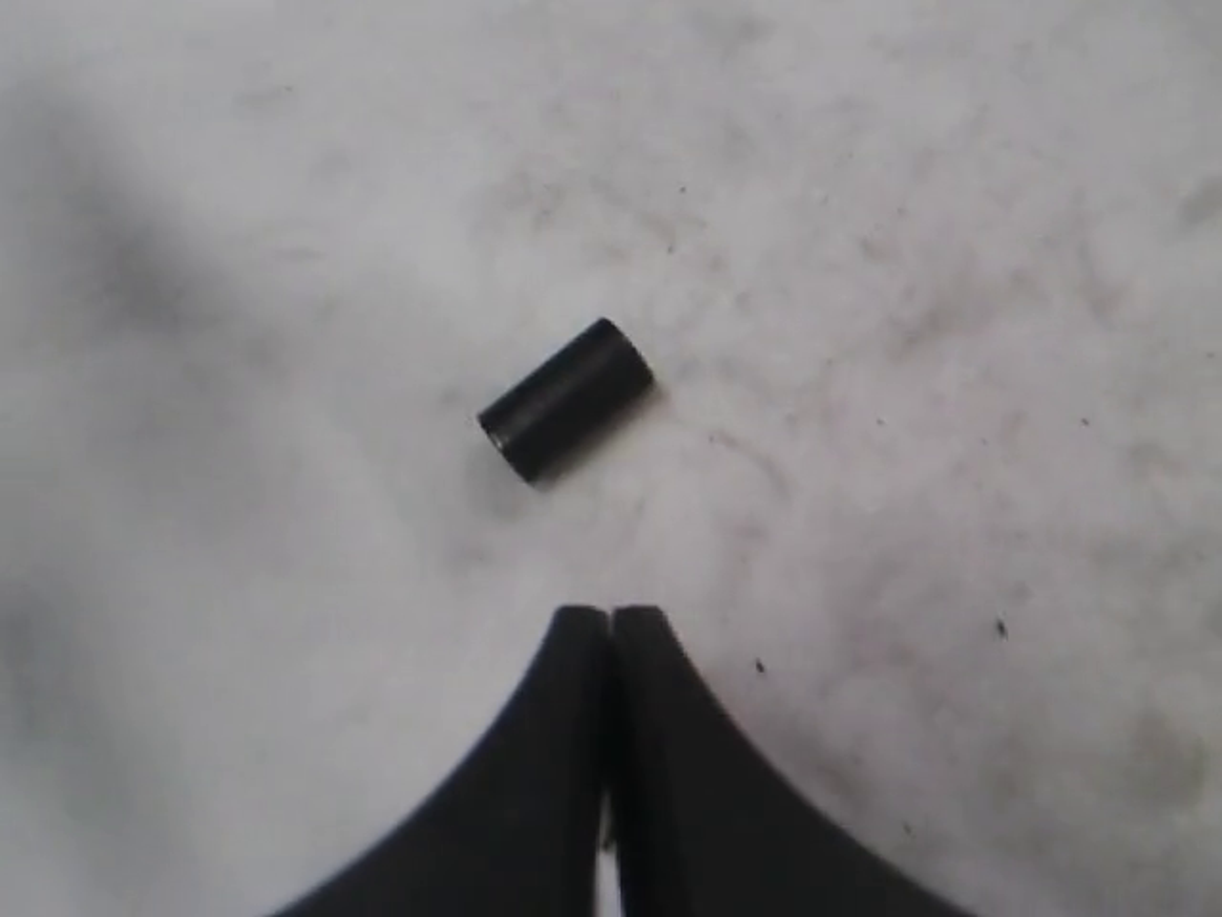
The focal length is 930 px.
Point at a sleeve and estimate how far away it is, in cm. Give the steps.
Location: (566, 398)
Edges: (504, 455), (636, 349)
Size in the image = √((636 − 504)² + (455 − 349)²) = 169 px
True size ≈ 3.4 cm
Depth = focal length × true size ÷ size in the image = 930 × 3.4 ÷ 169 = 18.7 cm
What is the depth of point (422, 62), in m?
0.222
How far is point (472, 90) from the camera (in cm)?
21.9
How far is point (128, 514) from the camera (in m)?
0.204
